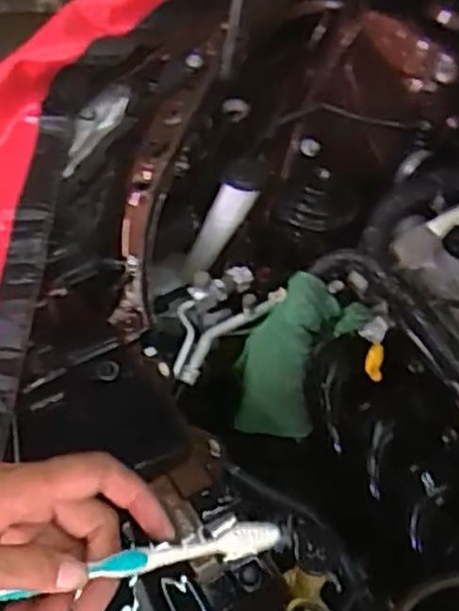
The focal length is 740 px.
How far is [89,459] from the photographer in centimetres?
38.9

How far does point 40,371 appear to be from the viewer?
2.272ft

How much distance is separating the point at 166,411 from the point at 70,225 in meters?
0.231

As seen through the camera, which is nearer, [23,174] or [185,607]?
[185,607]

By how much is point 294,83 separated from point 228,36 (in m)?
0.147

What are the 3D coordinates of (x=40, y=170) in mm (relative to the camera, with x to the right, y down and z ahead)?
(-197, -141, 815)

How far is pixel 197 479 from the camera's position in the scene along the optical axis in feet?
2.302

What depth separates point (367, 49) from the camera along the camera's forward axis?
2.974 feet

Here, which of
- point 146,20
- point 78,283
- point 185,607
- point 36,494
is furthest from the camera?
point 146,20

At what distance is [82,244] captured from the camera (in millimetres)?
820

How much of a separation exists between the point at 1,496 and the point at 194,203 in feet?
1.866

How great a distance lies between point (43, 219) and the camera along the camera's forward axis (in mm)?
758

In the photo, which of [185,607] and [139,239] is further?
[139,239]

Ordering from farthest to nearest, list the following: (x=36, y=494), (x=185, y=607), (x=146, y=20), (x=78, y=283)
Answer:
(x=146, y=20), (x=78, y=283), (x=185, y=607), (x=36, y=494)

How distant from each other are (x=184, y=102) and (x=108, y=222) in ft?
0.534

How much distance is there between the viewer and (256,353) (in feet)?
2.676

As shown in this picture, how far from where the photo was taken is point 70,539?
40.6cm

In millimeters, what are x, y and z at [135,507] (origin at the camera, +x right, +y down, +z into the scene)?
(-50, 108, 393)

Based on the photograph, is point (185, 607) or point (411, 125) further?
point (411, 125)

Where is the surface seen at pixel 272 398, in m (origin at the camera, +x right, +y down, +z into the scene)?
(0.048, 0.102, 0.802)

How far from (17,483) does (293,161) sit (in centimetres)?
67.8

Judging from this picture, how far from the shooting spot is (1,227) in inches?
29.85

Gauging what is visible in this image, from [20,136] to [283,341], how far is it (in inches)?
14.03
